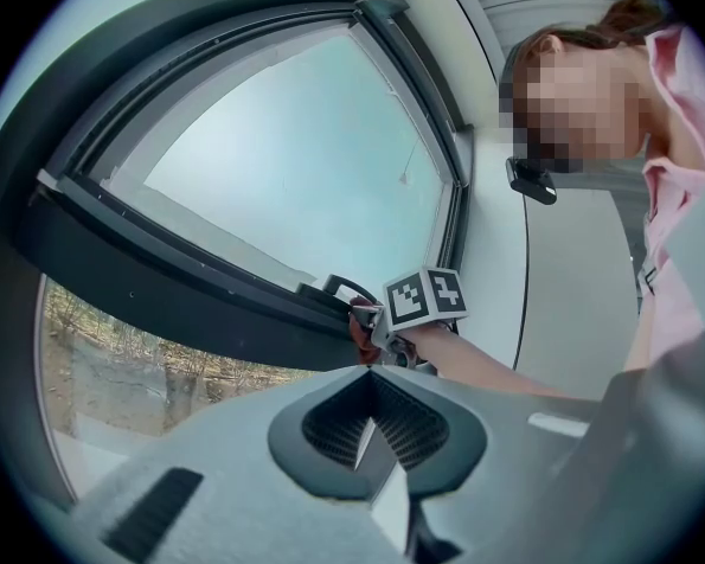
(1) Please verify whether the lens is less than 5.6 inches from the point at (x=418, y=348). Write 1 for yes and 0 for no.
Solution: 0
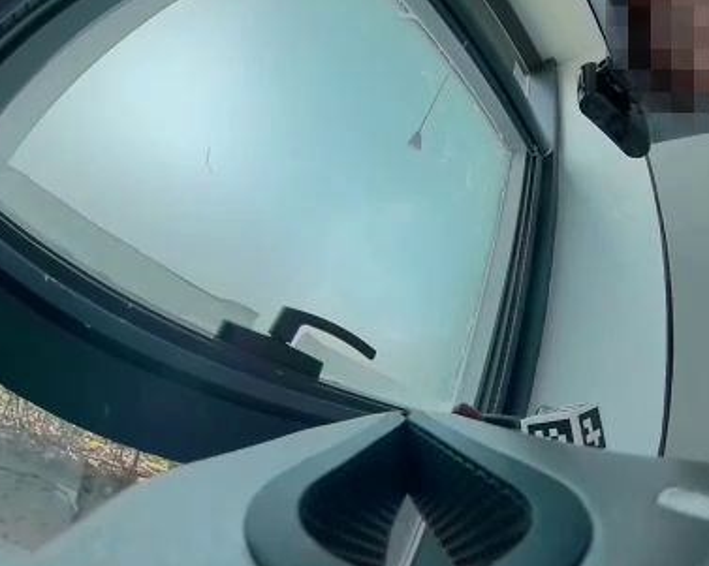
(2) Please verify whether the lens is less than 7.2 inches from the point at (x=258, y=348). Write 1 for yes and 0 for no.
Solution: 0
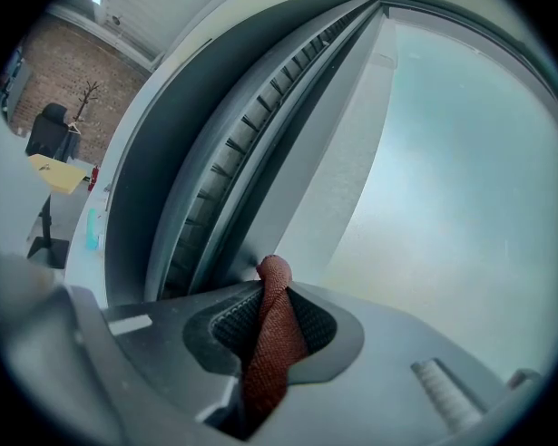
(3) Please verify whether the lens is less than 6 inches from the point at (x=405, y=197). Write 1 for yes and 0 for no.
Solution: 1
